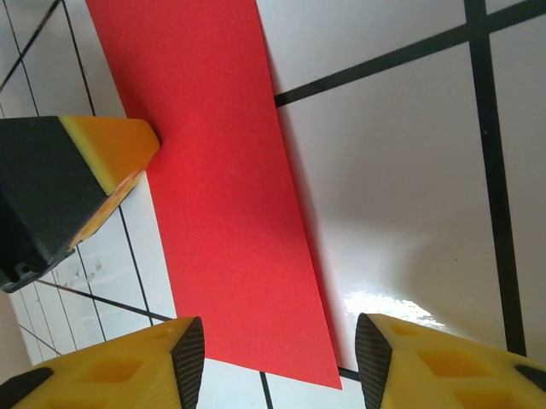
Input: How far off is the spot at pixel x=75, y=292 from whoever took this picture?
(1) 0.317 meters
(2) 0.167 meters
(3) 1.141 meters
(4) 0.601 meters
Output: 1
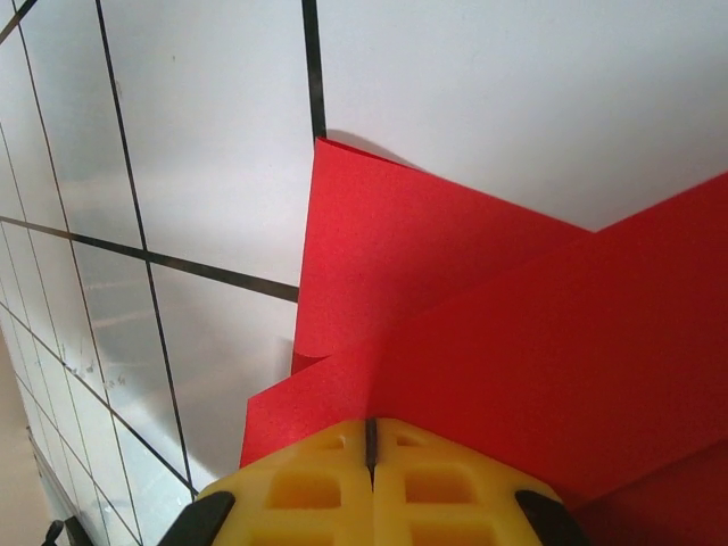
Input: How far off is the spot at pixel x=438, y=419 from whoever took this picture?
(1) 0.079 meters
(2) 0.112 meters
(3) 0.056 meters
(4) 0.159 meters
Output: 1
